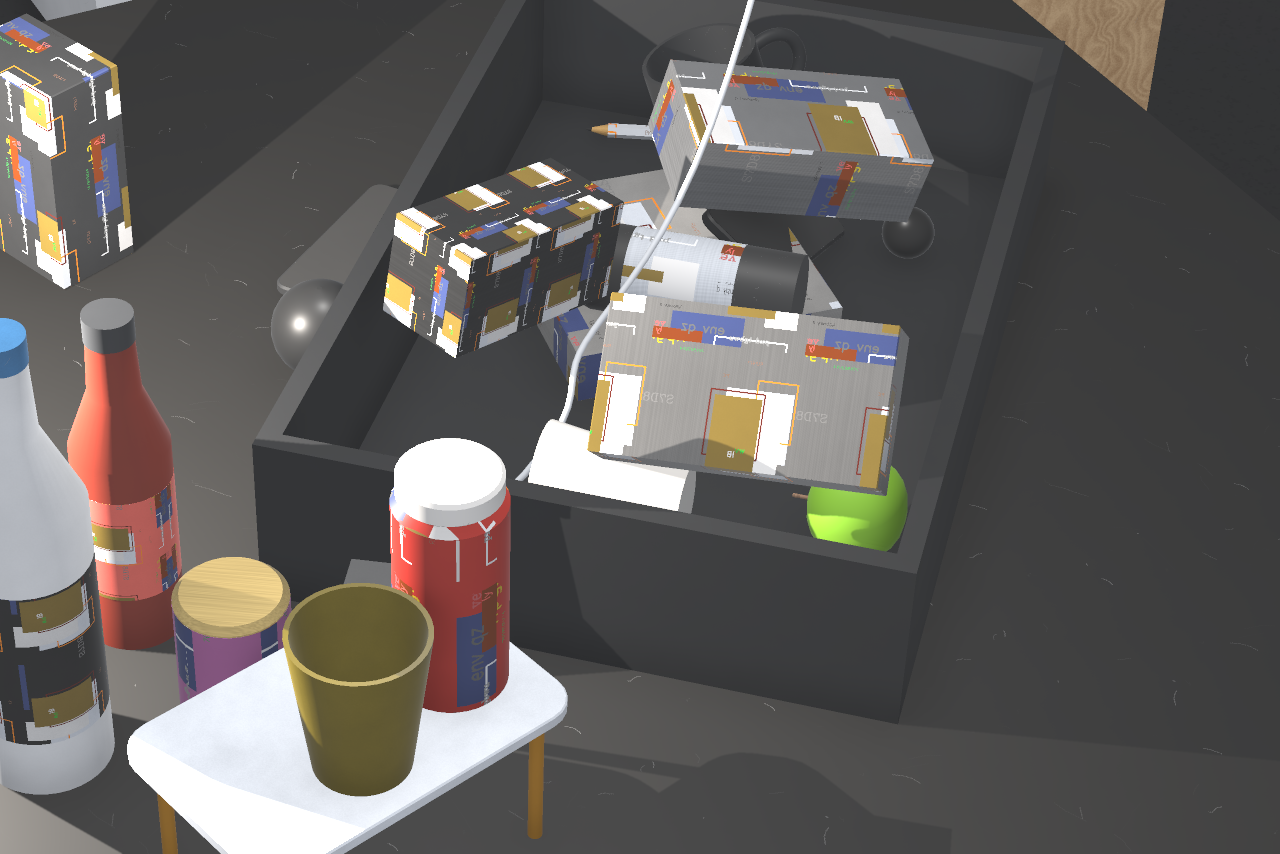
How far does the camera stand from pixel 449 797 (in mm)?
1719

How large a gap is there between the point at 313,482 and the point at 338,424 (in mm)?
123

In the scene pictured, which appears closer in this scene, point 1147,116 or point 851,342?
point 851,342

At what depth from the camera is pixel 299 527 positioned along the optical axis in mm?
1803

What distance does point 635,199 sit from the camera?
2120 millimetres

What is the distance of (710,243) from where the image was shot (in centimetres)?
197.7

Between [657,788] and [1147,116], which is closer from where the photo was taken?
[657,788]

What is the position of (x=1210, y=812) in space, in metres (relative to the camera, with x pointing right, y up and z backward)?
(0.330, -0.223, -1.731)

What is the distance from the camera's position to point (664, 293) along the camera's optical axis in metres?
1.970

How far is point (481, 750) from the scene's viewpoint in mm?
1606

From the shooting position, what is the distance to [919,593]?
175.3cm

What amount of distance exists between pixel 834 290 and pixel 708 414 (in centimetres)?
34.6

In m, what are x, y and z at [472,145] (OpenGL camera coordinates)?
(-0.118, 0.198, -2.100)

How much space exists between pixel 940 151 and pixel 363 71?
1.483 ft

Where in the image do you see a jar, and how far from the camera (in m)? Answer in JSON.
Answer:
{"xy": [456, 565], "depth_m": 1.552}

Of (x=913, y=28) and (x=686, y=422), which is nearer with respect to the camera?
(x=686, y=422)

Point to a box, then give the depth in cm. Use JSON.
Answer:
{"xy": [791, 142], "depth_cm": 202.2}

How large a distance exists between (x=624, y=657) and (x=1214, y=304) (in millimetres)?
569

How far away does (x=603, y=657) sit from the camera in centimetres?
180.6
